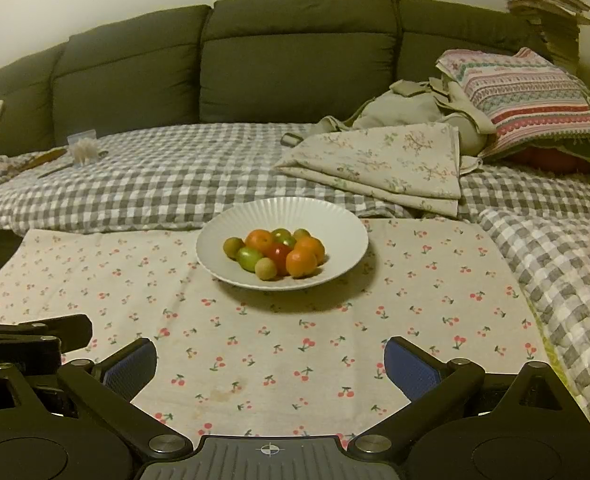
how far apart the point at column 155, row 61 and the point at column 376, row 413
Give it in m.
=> Around 1.100 meters
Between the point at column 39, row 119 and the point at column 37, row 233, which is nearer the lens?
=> The point at column 37, row 233
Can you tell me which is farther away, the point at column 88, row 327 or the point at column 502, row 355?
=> The point at column 502, row 355
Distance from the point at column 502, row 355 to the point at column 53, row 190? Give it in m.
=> Around 0.761 meters
